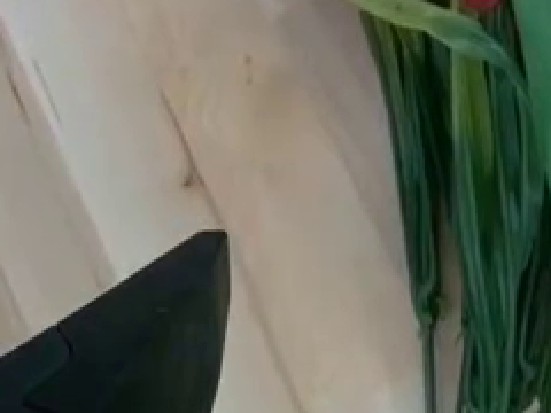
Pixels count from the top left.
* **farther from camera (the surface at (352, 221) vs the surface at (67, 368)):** the surface at (352, 221)
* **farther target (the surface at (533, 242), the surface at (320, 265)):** the surface at (320, 265)
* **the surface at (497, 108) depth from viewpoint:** 0.16 m
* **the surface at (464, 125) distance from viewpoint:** 0.17 m
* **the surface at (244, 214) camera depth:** 0.24 m
